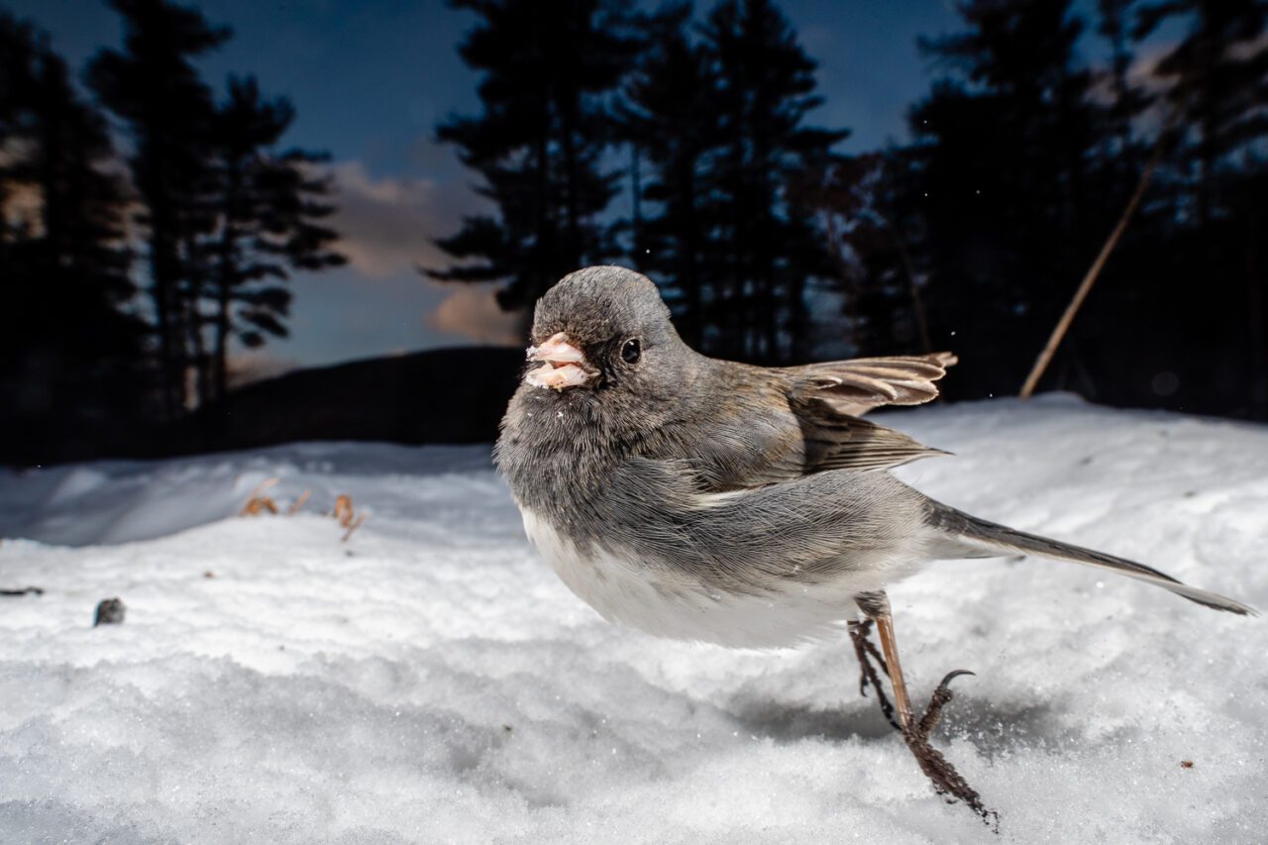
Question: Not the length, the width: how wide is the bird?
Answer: 5.5 cm

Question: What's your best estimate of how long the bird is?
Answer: 14.0 cm

